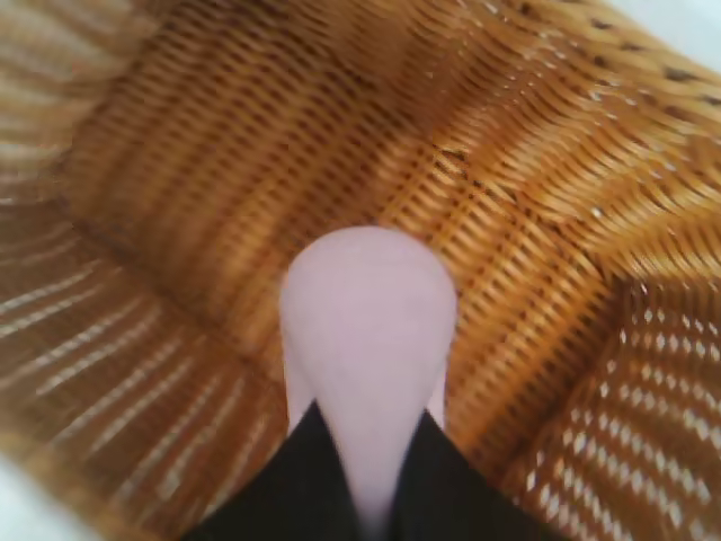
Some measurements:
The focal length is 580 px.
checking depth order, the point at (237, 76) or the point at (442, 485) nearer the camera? The point at (442, 485) sits closer.
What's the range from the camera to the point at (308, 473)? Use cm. Somewhere near 7.8 centimetres.
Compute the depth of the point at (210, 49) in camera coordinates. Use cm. Somewhere near 20.2 centimetres.
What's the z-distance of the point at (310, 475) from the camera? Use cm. 7.8 centimetres or so.
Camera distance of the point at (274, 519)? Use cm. It's about 6.7 centimetres away.
